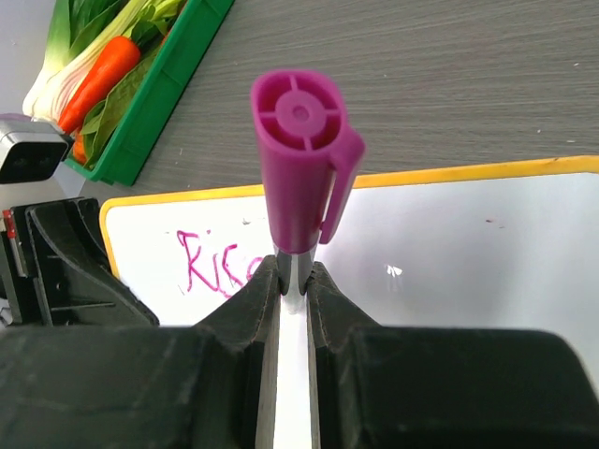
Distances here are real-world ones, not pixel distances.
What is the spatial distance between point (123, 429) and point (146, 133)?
21.98 inches

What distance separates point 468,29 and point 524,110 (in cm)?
10.3

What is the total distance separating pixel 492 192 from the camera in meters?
0.139

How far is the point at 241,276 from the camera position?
0.695 ft

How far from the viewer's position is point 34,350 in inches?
1.30

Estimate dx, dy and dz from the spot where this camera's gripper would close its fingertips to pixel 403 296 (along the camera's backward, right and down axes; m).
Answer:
(-0.017, 0.049, 0.015)

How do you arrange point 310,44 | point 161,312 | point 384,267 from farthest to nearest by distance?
point 310,44
point 161,312
point 384,267

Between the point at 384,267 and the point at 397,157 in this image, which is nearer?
the point at 384,267

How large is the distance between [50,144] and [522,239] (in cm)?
30.6

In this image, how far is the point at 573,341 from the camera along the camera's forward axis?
132 millimetres

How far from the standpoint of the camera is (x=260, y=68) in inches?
18.56

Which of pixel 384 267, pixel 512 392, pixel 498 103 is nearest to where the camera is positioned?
pixel 512 392

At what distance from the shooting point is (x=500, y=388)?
1.24 inches

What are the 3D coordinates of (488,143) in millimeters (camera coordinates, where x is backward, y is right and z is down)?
(-284, 146, -63)

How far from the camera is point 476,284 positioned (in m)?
0.148

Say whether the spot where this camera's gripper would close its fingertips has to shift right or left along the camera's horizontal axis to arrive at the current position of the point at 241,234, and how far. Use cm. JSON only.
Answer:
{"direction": "left", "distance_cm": 3.0}

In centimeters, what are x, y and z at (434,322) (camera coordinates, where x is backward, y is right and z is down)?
(-16.1, 5.9, 4.3)

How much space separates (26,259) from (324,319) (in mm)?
262

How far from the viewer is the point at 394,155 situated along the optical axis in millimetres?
325

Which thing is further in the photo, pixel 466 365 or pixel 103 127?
pixel 103 127

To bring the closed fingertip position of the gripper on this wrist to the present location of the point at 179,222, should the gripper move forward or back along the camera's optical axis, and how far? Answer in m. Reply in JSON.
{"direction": "forward", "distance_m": 0.076}

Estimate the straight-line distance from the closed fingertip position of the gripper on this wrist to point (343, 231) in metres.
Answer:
0.036

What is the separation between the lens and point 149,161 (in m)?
0.542

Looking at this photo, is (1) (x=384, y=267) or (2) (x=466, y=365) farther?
(1) (x=384, y=267)

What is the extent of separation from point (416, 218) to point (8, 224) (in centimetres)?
27.1

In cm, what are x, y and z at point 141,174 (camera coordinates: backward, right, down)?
(-54.1, -23.6, -7.4)
